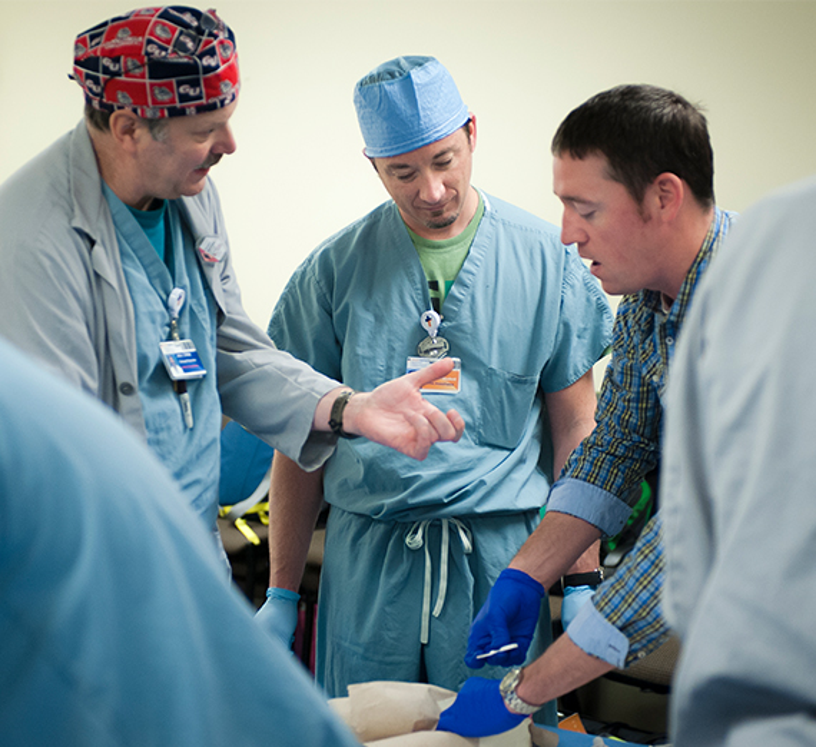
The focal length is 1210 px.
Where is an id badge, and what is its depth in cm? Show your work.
Pixel: (444, 381)
Edges: (408, 364), (461, 384)
Apparent span = √((461 − 408)² + (384 − 364)²) = 57 px
Actual span ≈ 9.3 cm
Depth = focal length × actual span ÷ apparent span = 1210 × 9.3 ÷ 57 = 197.4 cm
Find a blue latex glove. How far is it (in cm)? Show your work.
Pixel: (506, 620)
Edges: (477, 669), (527, 575)
Apparent span = √((527 − 477)² + (669 − 575)²) = 106 px
Actual span ≈ 15.5 cm
Depth = focal length × actual span ÷ apparent span = 1210 × 15.5 ÷ 106 = 176.9 cm
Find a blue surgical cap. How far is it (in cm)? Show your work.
Pixel: (407, 106)
Edges: (360, 126), (455, 86)
Apparent span = √((455 − 360)² + (126 − 86)²) = 103 px
Actual span ≈ 17.3 cm
Depth = focal length × actual span ÷ apparent span = 1210 × 17.3 ÷ 103 = 203.2 cm
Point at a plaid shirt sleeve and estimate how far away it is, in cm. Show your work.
Pixel: (620, 427)
Edges: (594, 524), (649, 306)
Apparent span = √((649 − 594)² + (524 − 306)²) = 225 px
Actual span ≈ 33.8 cm
Depth = focal length × actual span ÷ apparent span = 1210 × 33.8 ÷ 225 = 181.8 cm
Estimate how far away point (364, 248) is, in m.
2.06
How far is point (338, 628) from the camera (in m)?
2.00
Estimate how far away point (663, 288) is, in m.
1.76
